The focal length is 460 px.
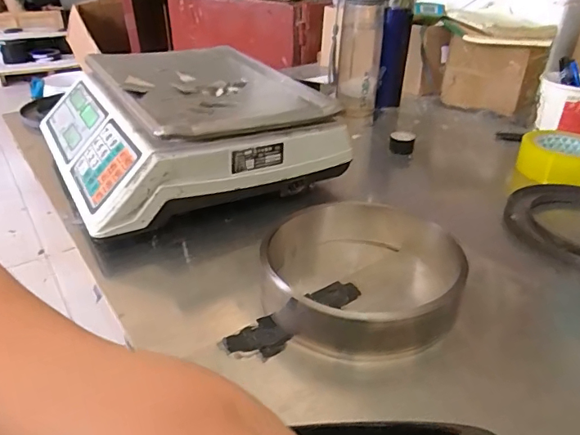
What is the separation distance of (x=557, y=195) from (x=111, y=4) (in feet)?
6.645

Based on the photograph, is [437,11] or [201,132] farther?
[437,11]

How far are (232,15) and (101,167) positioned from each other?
0.892m

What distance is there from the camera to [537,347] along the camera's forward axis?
0.374 m

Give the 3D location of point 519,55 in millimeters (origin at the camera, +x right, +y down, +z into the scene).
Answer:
(402, -285, 815)

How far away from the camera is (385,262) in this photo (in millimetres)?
467

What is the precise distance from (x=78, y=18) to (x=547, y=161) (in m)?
2.103

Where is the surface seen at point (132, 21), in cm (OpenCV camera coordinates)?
(-52.2, -64.7, 153.4)

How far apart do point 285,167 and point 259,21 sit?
0.807 meters

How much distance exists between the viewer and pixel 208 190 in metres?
0.501

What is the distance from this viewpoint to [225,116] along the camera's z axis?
0.505 metres

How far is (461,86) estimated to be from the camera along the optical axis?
0.909m

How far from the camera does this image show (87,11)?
6.705ft

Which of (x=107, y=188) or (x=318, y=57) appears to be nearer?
(x=107, y=188)

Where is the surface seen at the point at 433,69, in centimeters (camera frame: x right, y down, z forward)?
(29.4, -30.5, 95.4)

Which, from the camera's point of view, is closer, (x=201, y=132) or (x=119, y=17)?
(x=201, y=132)

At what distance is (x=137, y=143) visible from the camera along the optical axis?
487 millimetres

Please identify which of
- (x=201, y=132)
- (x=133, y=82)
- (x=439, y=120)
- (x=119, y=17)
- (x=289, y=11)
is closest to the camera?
(x=201, y=132)

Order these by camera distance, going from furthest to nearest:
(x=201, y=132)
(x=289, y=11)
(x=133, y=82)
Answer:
(x=289, y=11) > (x=133, y=82) > (x=201, y=132)

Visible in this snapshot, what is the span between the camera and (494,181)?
88.2 centimetres

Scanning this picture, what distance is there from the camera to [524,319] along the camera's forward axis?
40.1cm

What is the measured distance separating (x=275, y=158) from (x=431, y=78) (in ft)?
1.890

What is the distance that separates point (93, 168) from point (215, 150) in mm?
142
